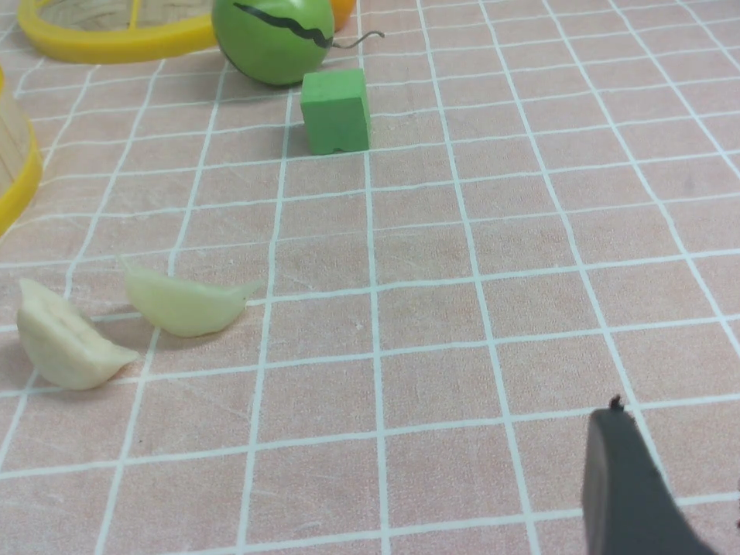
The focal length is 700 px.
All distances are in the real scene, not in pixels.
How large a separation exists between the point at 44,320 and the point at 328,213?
143mm

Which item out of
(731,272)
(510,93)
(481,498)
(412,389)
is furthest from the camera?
(510,93)

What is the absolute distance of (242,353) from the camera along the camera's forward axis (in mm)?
304

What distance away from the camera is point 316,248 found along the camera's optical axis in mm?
349

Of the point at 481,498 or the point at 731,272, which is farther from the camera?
the point at 731,272

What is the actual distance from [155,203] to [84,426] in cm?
14.7

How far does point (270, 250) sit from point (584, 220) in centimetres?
15.6

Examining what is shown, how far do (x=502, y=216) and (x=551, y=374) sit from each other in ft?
0.341

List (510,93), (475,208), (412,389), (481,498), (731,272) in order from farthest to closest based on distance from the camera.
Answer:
(510,93) → (475,208) → (731,272) → (412,389) → (481,498)

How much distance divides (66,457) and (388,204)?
190 mm

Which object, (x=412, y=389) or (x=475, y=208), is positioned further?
(x=475, y=208)

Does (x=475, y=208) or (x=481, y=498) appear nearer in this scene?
(x=481, y=498)

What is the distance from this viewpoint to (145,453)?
272mm

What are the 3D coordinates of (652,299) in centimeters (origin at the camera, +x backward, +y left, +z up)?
(-29.9, -12.3, -0.9)

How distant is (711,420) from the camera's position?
251 mm

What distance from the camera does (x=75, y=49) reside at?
0.535 m

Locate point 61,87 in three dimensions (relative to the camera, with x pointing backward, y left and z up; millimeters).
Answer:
(-512, 215, 133)

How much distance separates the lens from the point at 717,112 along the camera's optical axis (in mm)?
401

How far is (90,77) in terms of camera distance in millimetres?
518

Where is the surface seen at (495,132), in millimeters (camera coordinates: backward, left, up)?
(-412, -74, 85)

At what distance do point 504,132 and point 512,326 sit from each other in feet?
0.514

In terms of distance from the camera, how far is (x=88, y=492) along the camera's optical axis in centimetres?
26.2

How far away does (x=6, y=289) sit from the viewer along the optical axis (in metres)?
0.351
